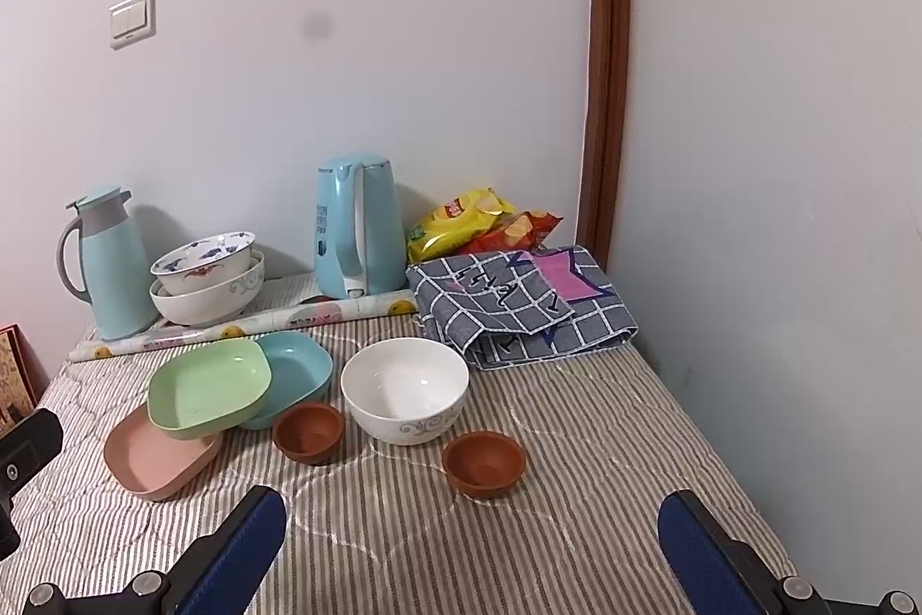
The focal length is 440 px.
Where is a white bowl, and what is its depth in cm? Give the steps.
Location: (406, 385)
Opposite edges: (342, 391), (466, 391)
Span in the image = 466 - 342 = 124 px
Real span ≈ 11.8 cm
Depth = focal length × real span / span in the image = 440 × 11.8 / 124 = 41.9 cm
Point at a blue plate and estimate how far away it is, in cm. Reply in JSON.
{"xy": [299, 363], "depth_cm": 50.6}
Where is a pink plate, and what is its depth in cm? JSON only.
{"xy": [152, 463], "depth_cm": 37.1}
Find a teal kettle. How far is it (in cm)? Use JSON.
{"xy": [358, 228], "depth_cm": 55.3}
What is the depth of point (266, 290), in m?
0.677
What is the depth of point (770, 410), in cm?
44.9
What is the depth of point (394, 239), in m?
0.619
